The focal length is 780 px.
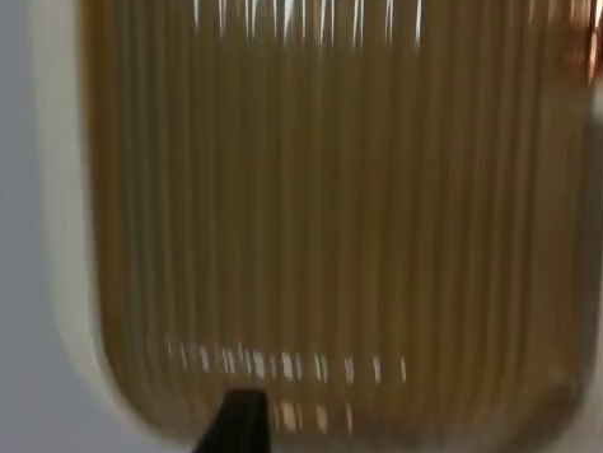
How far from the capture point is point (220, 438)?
0.100m

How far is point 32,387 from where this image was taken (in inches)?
23.83

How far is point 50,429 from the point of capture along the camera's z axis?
62.4cm

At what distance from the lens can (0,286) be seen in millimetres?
570

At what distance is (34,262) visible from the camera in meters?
0.583

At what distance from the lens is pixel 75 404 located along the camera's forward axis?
634mm

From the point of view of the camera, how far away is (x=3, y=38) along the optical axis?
1.734 ft

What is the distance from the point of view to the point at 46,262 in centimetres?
58.9
